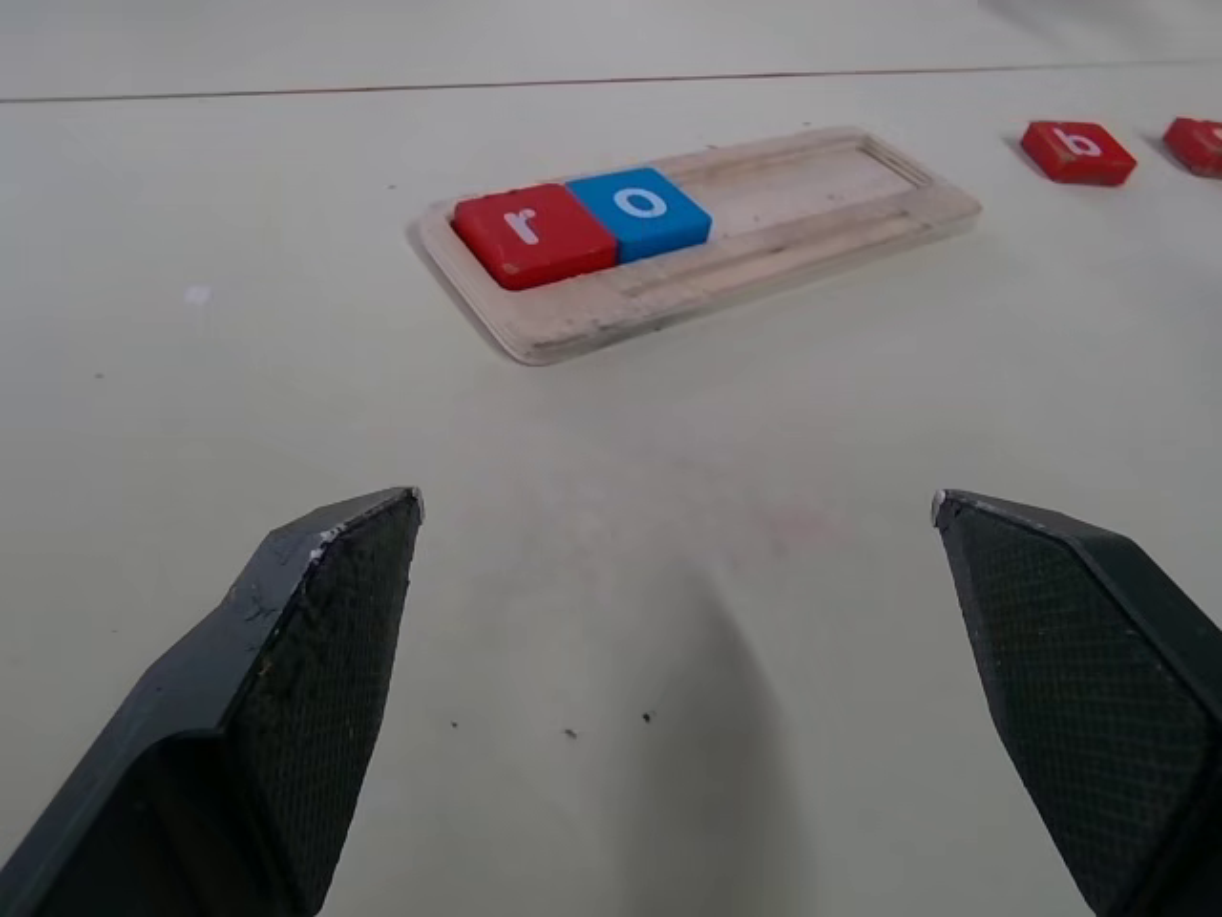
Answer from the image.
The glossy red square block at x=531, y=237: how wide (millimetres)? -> 34 millimetres
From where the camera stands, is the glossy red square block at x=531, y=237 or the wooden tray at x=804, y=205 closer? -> the glossy red square block
